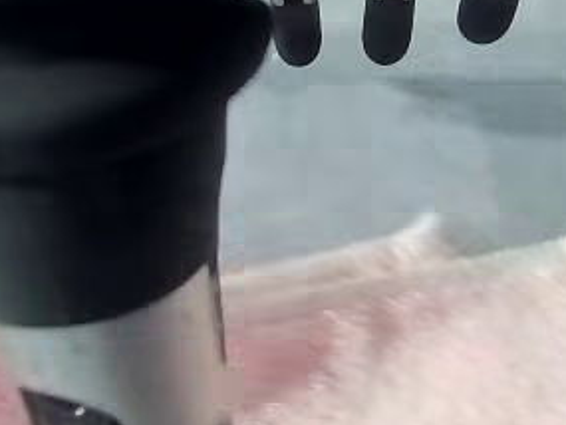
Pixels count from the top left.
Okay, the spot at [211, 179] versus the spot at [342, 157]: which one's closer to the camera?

the spot at [211, 179]

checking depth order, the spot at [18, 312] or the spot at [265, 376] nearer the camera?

the spot at [18, 312]

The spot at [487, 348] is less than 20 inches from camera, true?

yes

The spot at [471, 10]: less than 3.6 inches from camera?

no

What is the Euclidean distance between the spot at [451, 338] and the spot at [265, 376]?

approx. 2.5 inches

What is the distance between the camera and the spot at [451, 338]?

approx. 7.6 inches

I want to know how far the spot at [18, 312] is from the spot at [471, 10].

approx. 5.4 inches

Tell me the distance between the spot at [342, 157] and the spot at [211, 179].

approx. 5.0 inches

